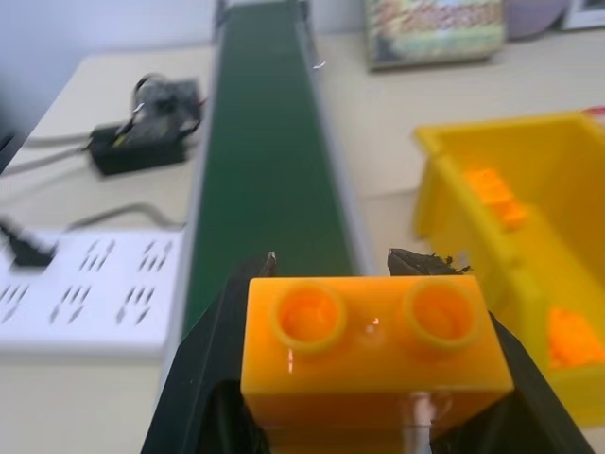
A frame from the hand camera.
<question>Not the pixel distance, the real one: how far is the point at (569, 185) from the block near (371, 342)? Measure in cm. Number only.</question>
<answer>26.8</answer>
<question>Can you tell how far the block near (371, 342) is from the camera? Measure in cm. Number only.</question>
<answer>5.7</answer>
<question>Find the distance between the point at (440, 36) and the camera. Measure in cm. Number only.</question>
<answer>46.1</answer>
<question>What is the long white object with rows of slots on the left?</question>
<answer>A power strip</answer>
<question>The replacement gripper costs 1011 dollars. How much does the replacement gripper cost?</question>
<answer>The replacement gripper costs 1011 dollars.</answer>
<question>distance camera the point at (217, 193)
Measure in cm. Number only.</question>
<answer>22.1</answer>
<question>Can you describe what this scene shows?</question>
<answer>A dark gripper holds an orange block with two round studs close to the camera, above a pale tabletop. Behind it are a long dark green strip like a conveyor belt, a white power strip with some wiring on the left, and a yellow bin with orange pieces inside on the right. The background is blurry.</answer>
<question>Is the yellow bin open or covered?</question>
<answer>Open at the top</answer>
